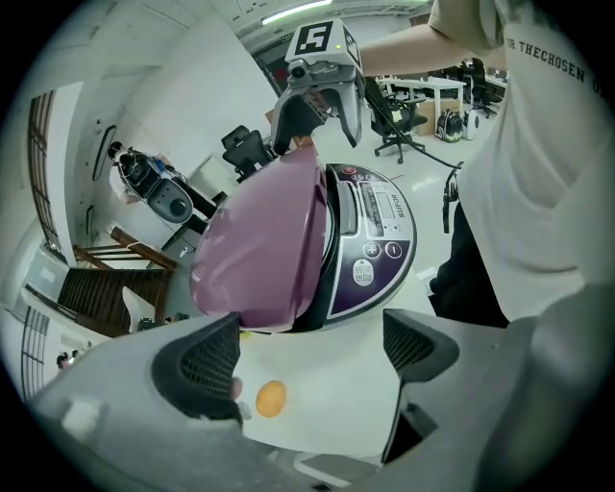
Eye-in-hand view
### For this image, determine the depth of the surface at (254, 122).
approx. 1771 millimetres

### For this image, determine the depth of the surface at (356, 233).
approx. 133 millimetres

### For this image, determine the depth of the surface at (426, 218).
approx. 1023 millimetres

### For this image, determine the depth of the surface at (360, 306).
approx. 107 millimetres

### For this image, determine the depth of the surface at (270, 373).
approx. 273 millimetres

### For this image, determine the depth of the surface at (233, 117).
approx. 1626 millimetres

